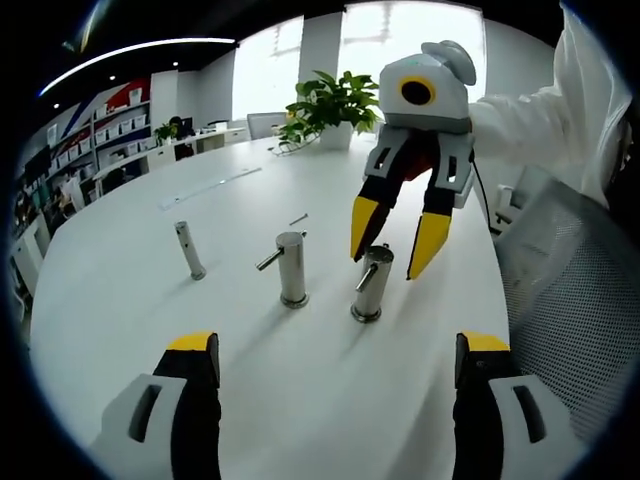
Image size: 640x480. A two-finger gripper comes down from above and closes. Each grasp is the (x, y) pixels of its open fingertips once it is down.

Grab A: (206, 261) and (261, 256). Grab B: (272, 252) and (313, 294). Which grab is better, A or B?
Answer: B

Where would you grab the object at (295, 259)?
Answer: [[256, 276], [322, 271]]

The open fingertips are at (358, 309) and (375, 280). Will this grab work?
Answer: No

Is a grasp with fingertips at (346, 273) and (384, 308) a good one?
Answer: Yes

